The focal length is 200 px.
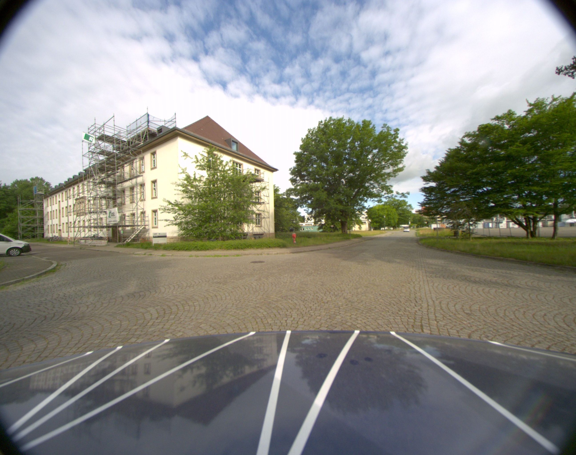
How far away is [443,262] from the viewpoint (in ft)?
33.1

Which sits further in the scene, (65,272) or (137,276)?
(65,272)

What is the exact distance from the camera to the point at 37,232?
61118mm

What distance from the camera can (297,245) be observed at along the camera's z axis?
57.5 feet

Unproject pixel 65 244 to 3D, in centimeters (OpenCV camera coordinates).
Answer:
(-3638, 237, 3294)

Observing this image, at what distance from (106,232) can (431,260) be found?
42571 millimetres

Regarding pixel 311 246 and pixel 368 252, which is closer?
pixel 368 252

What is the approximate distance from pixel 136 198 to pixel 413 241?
3540cm

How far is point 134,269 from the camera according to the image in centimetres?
942

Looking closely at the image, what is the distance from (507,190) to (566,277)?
16398mm

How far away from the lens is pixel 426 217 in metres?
22.5

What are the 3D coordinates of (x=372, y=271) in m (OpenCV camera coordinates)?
(3.32, 1.66, 8.03)

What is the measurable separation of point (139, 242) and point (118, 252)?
6513mm

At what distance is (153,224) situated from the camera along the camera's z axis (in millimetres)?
24314

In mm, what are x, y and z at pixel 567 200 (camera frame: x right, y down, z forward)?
(21589, -2298, 15686)

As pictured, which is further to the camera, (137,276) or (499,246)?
(499,246)

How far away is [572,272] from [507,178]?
464 inches

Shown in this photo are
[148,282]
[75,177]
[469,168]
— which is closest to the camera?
[148,282]

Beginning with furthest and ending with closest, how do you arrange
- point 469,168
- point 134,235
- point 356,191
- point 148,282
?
point 356,191
point 134,235
point 469,168
point 148,282

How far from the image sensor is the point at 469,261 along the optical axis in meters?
10.6

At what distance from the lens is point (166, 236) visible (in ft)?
65.5

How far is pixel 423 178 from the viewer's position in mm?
22928

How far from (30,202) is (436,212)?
110126mm
